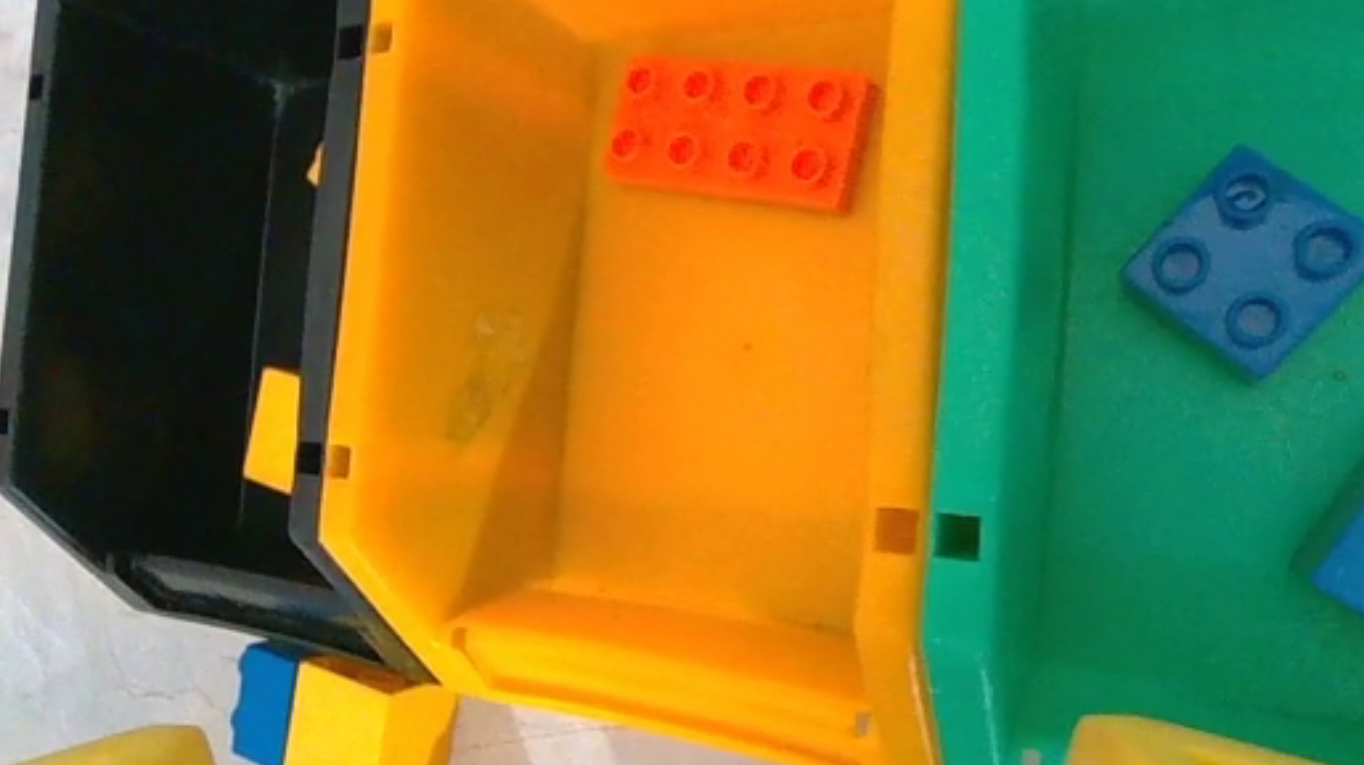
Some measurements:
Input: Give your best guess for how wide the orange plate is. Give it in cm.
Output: about 3.4 centimetres
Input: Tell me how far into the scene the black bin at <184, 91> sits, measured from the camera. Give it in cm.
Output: about 30.7 centimetres
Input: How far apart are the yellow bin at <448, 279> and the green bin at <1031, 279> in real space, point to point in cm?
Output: about 12.1 centimetres
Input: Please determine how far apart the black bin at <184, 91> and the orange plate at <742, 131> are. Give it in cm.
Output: about 17.1 centimetres
